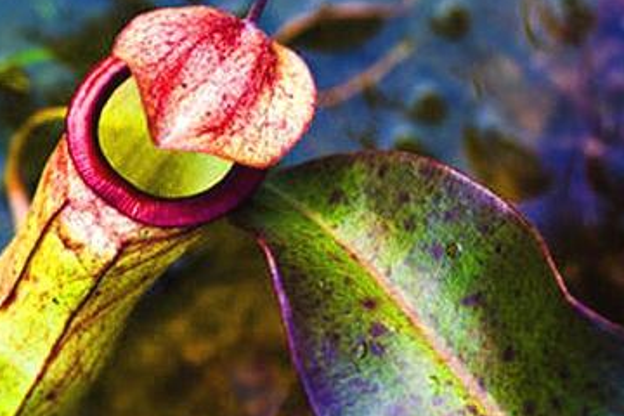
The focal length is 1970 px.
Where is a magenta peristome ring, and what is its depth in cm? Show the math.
Pixel: (122, 186)
Endpoints: (70, 111), (217, 219)
Size in the image = sqrt((217 - 70)^2 + (219 - 111)^2) = 182 px
Real size: about 3.3 cm
Distance from the camera = focal length * real size / size in the image = 1970 * 3.3 / 182 = 35.7 cm
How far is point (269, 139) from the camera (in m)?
0.339
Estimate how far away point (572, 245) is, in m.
0.504
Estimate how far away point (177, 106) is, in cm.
33.7
